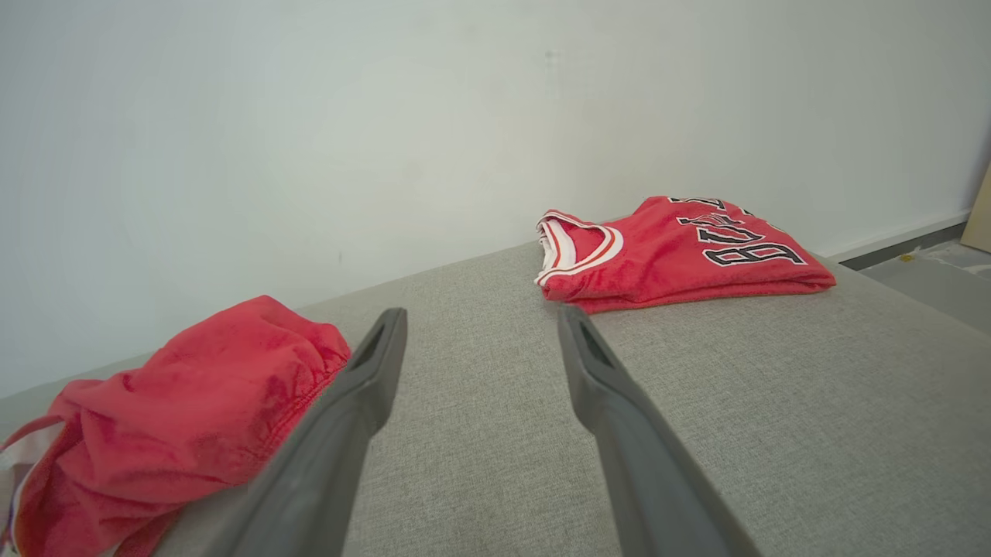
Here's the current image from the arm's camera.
* **depth reading for the red garment at (690,252) (centimetres):** 30.0
* **the red garment at (690,252) length (centimetres):** 20.3
